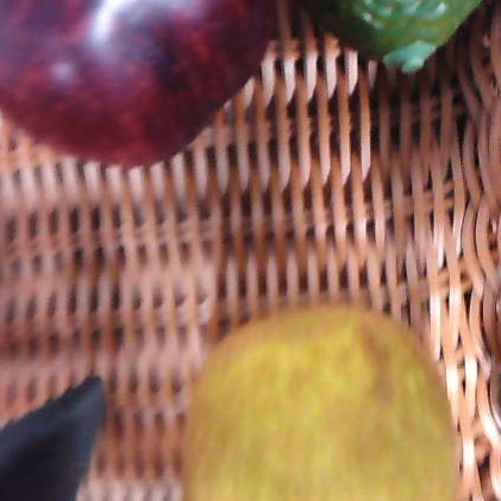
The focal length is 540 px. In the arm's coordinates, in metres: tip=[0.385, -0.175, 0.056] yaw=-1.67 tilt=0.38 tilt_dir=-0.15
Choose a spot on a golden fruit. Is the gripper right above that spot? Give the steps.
Golden fruit: pixel (318, 430)
Going straight down, the gripper lands at: (307, 388)
Offset right in the picture ≈ 0.002 m
Offset up in the picture ≈ -0.002 m
Picture right, in the arm's axes = (cos(yaw), sin(yaw)) = (cos(-1.67), sin(-1.67)) = (-0.099, -0.995)
Picture up, in the arm's axes = (-sin(yaw), cos(yaw)) = (0.995, -0.099)
Move = offset right × picture right + offset up × picture up = 0.002 × (-0.099, -0.995) + (-0.002) × (0.995, -0.099) = (-0.002, -0.002) m
New position = tip + move = (0.385, -0.175) + (-0.002, -0.002) = (0.383, -0.177) m
Length of the move = √((-0.002)² + (-0.002)²) = 0.003 m
Lined up (within 0.02 m)? 0.003 < 0.02, so yes
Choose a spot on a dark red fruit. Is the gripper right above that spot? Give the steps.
Dark red fruit: pixel (93, 57)
Going straight down, the gripper lands at: (307, 388)
Offset right in the picture ≈ -0.034 m
Offset up in the picture ≈ 0.061 m
Picture right, in the arm's axes = (cos(yaw), sin(yaw)) = (cos(-1.67), sin(-1.67)) = (-0.099, -0.995)
Picture up, in the arm's axes = (-sin(yaw), cos(yaw)) = (0.995, -0.099)
Move = offset right × picture right + offset up × picture up = -0.034 × (-0.099, -0.995) + 0.061 × (0.995, -0.099) = (0.064, 0.028) m
New position = tip + move = (0.385, -0.175) + (0.064, 0.028) = (0.449, -0.147) m
Length of the move = √(0.064² + 0.028²) = 0.070 m
Lined up (within 0.02 m)? 0.070 ≥ 0.02, so no
